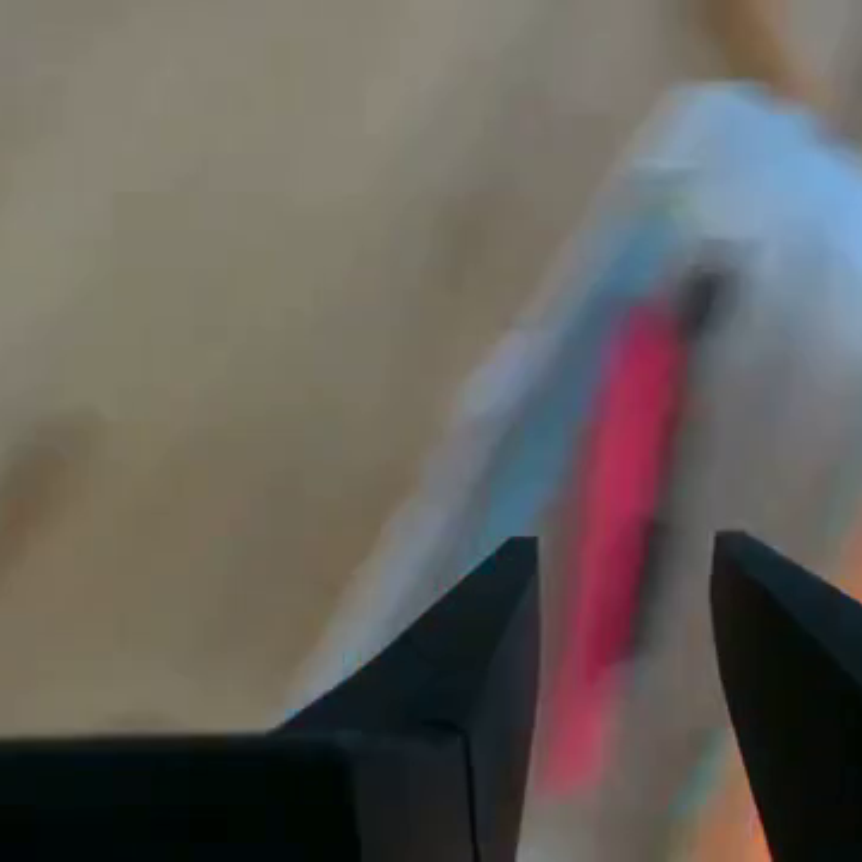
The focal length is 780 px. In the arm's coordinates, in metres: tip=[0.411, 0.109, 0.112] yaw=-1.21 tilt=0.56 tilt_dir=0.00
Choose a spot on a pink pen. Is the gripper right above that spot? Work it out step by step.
Pink pen: pixel (611, 518)
Where the gripper would land: (500, 562)
Offset right in the picture ~ 0.032 m
Offset up in the picture ~ 0.012 m
Picture right, in the arm's axes = (cos(yaw), sin(yaw)) = (cos(-1.21), sin(-1.21)) = (0.353, -0.936)
Picture up, in the arm's axes = (-sin(yaw), cos(yaw)) = (0.936, 0.353)
Move = offset right * picture right + offset up * picture up = 0.032 * (0.353, -0.936) + 0.012 * (0.936, 0.353) = (0.023, -0.026) m
Goal = tip + move = (0.411, 0.109) + (0.023, -0.026) = (0.434, 0.083) m
Distance to move = sqrt(0.023**2 + (-0.026)**2) = 0.035 m
Lined up (within 0.02 m)? 0.035 >= 0.02, so no
